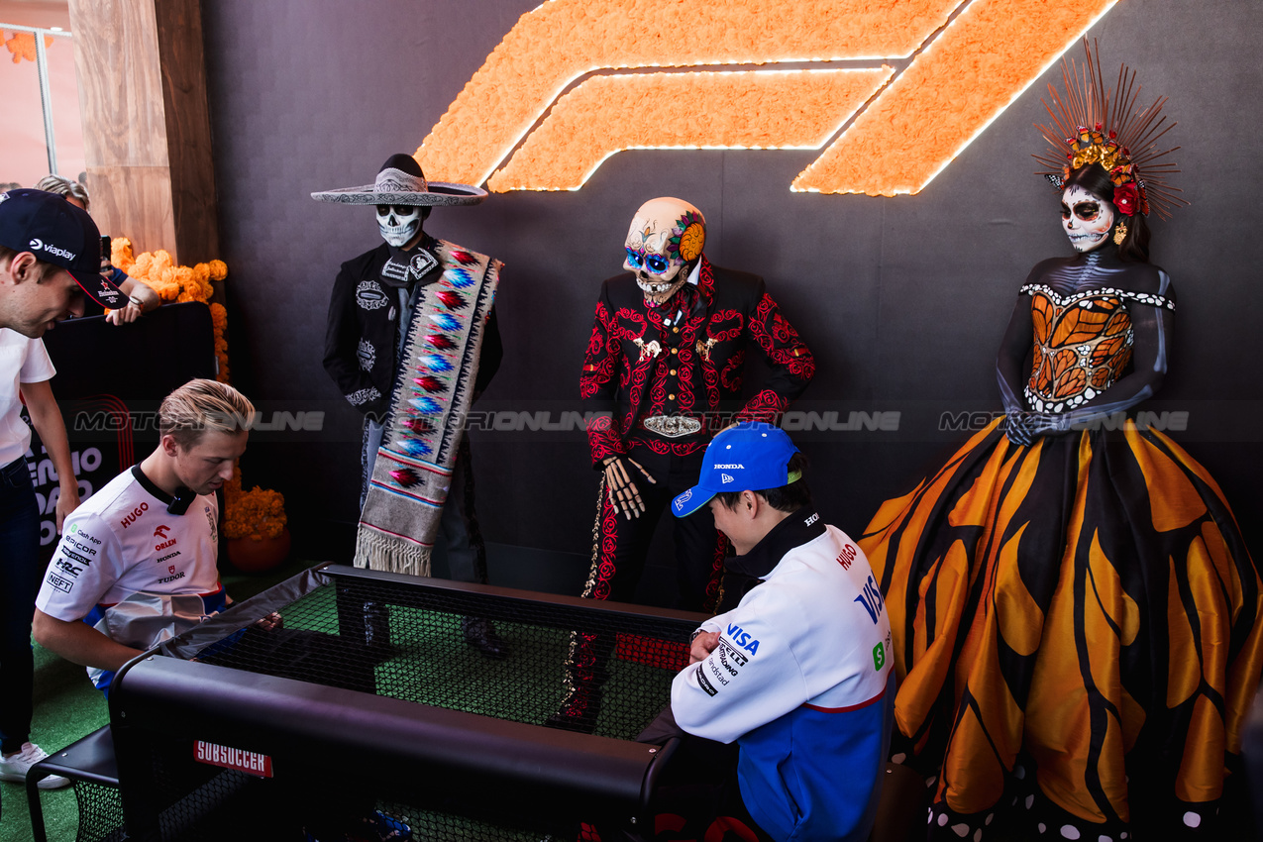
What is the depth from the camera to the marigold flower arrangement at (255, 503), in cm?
371.9
